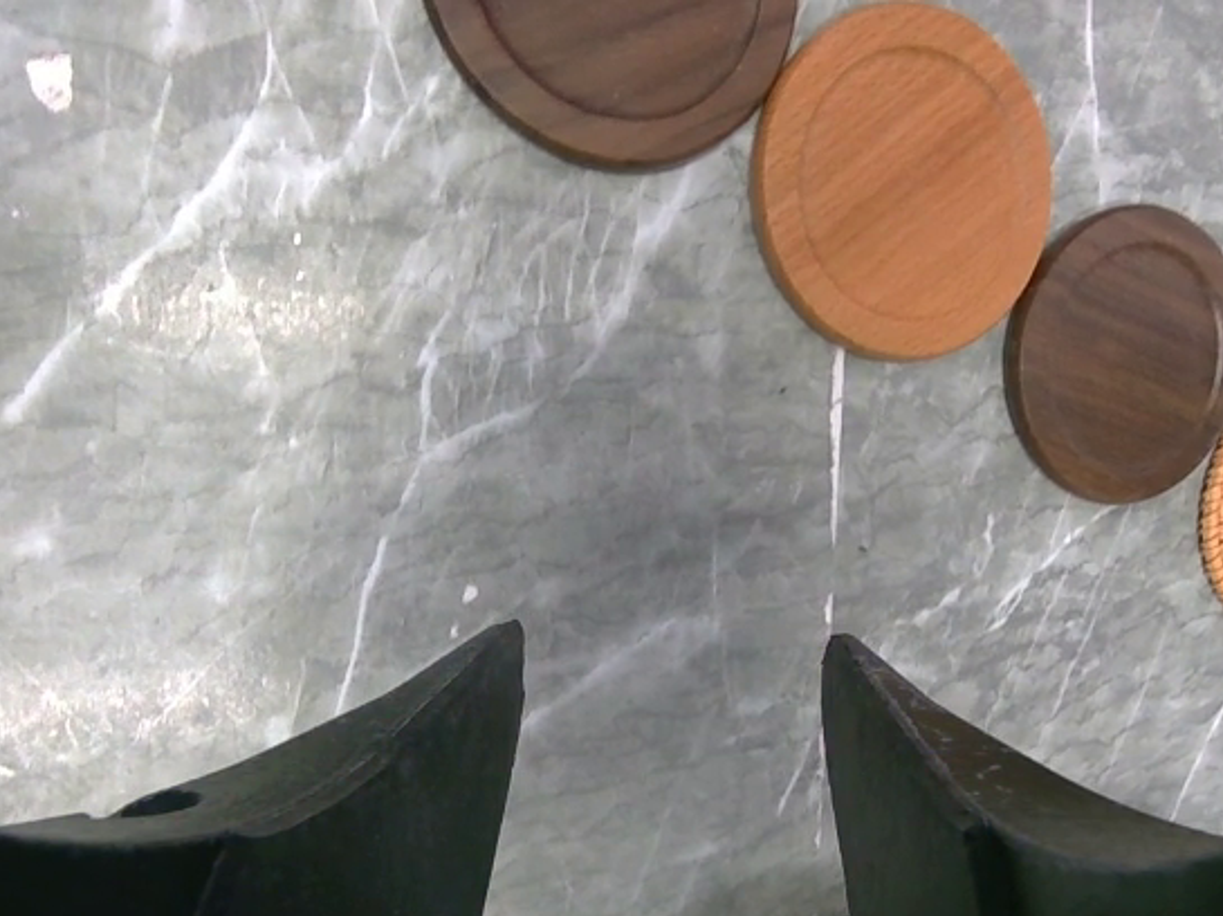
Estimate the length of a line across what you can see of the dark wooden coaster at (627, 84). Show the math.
Actual span ≈ 7.2 cm
Edges: (472, 84), (770, 84)
Apparent span = 770 - 472 = 298 px
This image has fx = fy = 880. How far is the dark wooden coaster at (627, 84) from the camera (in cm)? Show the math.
Distance from the camera = focal length · actual span / apparent span = 880 · 7.2 / 298 = 21.3 cm
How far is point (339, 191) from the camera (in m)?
0.19
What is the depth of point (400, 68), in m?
0.19
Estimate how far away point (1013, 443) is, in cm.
26.6
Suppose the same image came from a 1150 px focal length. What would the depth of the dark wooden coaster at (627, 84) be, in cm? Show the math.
Distance from the camera = focal length · actual span / apparent span = 1150 · 7.2 / 298 = 27.8 cm
